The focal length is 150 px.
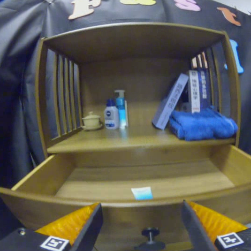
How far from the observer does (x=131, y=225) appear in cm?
15.2

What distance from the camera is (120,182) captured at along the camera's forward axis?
398 mm

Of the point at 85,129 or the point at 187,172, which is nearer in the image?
the point at 187,172

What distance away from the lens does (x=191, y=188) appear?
333mm

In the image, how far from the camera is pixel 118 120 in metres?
0.628

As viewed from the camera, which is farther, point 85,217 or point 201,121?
point 201,121

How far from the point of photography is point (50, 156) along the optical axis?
1.242 ft

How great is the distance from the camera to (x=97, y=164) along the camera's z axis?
500 mm

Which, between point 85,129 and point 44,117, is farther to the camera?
point 85,129

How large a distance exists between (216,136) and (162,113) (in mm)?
233

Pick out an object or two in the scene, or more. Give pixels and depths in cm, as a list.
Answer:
- countertop (119,141): 42.1 cm
- folded blue towel (203,124): 35.3 cm
- small flat packet (141,193): 34.0 cm
- wooden cabinet (138,89): 68.9 cm
- small cup (92,120): 62.0 cm

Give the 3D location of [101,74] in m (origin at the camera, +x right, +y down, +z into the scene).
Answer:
(-0.119, -0.280, 0.689)

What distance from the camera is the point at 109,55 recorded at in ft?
1.985

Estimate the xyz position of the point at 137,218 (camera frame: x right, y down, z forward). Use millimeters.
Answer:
(12, 123, 148)

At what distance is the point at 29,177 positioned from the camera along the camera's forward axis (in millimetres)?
255

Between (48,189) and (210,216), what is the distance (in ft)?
1.166

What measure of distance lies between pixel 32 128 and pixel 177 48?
2.690ft

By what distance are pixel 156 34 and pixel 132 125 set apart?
0.450 metres
